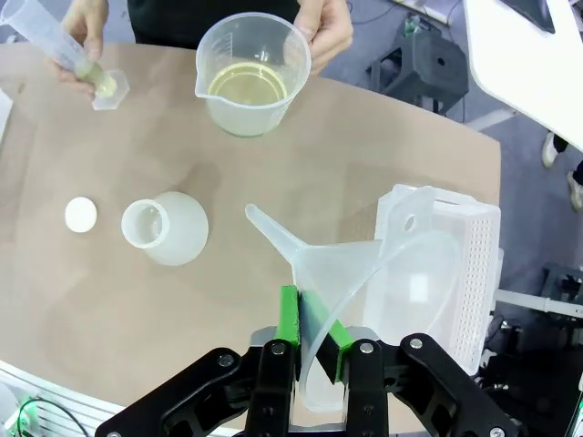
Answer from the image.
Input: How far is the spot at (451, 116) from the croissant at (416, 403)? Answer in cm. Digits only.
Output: not found
